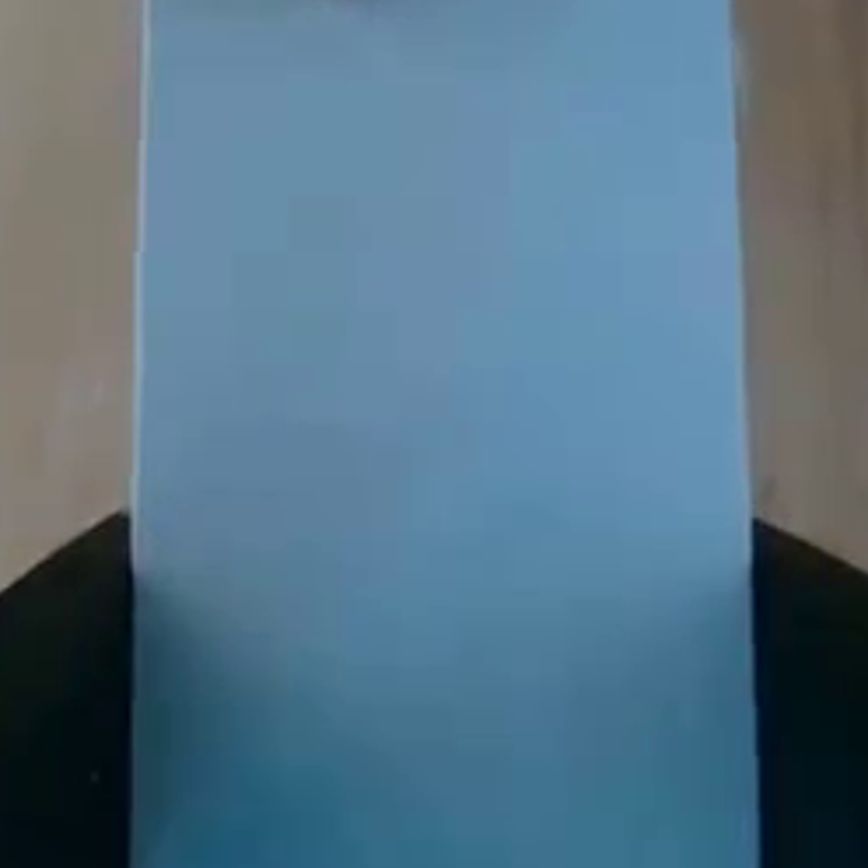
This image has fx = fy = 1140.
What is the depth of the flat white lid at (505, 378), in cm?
8.5
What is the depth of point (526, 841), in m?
0.081
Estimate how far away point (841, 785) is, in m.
0.078
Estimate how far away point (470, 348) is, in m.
0.084
